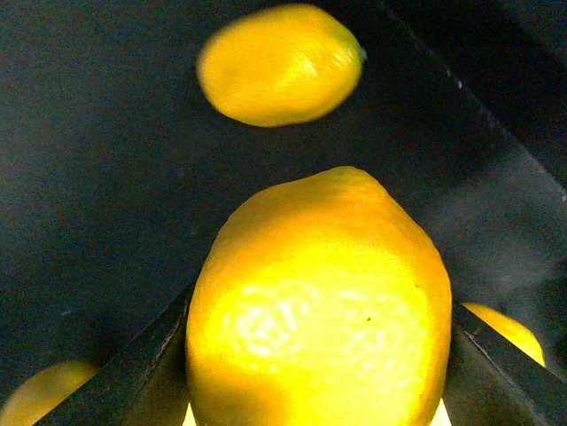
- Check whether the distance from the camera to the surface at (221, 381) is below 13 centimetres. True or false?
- true
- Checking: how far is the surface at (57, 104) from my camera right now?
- approx. 25.4 centimetres
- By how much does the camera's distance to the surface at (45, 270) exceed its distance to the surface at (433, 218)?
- approx. 5.7 centimetres
